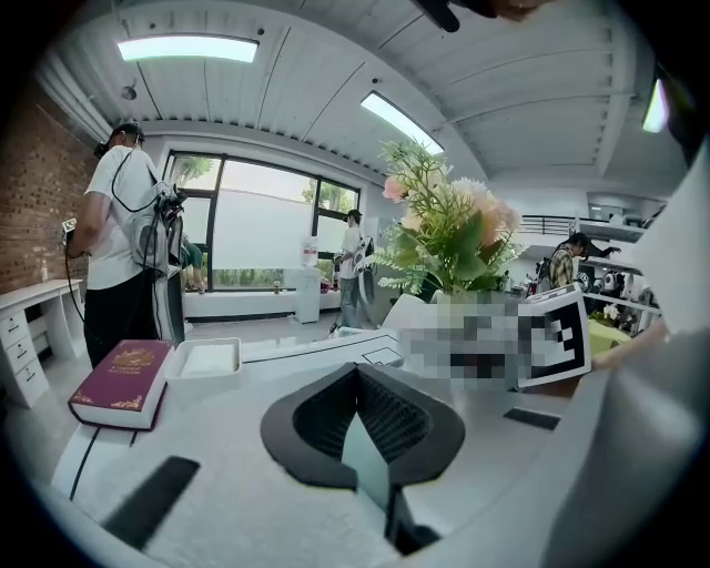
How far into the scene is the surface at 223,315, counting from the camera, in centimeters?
203.2 centimeters
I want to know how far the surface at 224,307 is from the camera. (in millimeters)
2029 millimeters
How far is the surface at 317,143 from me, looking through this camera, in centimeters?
221.2 centimeters
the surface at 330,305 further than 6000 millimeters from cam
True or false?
false
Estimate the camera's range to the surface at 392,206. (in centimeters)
359.0 centimeters
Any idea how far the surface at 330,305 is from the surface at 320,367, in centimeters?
269.5 centimeters
